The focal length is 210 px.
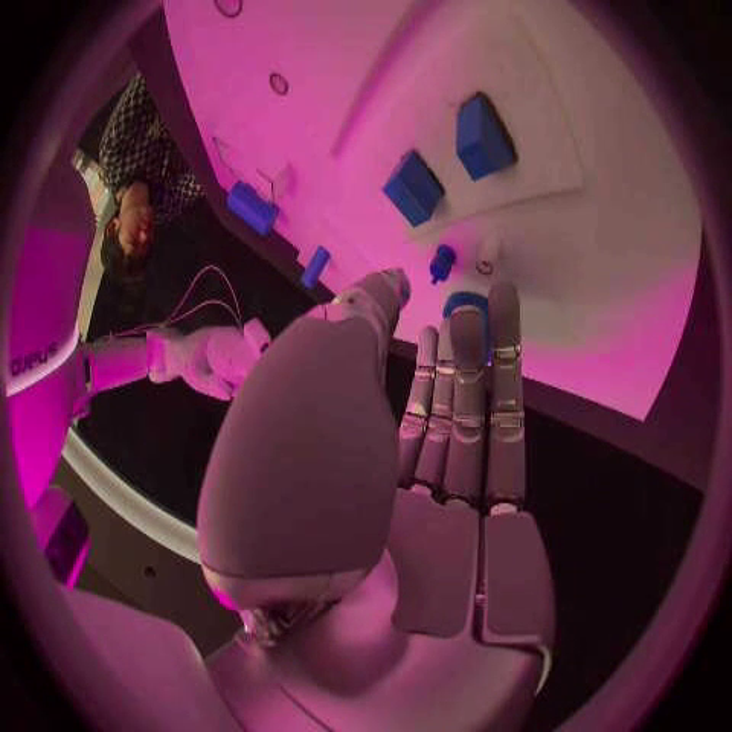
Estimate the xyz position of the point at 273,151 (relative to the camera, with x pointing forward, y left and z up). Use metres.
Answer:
(0.120, 0.074, 0.134)

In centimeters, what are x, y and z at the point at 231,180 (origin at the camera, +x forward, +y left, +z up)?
(19.7, 18.3, 19.7)

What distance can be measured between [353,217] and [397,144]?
3.20 inches

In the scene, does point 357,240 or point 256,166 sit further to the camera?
point 357,240

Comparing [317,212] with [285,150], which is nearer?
[285,150]

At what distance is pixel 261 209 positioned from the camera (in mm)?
195

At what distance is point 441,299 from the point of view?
193 millimetres

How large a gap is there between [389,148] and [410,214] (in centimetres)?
3.1

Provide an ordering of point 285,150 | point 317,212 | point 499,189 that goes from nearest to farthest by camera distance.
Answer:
point 499,189 < point 285,150 < point 317,212

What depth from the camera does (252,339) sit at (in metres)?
0.319

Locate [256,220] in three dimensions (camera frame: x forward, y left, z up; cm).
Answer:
(19.8, 12.9, 13.5)

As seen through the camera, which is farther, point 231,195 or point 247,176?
point 231,195

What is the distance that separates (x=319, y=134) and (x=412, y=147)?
0.056 meters

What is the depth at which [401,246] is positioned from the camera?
155 mm

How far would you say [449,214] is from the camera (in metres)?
0.093

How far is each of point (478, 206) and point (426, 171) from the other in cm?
2.7

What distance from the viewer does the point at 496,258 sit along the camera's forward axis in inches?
3.99

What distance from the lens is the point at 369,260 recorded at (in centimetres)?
20.0

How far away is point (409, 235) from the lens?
137 millimetres

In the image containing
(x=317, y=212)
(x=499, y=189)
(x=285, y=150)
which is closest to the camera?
(x=499, y=189)

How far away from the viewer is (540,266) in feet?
0.279

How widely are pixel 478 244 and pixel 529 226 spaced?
1.44 inches

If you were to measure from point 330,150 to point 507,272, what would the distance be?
12.3cm
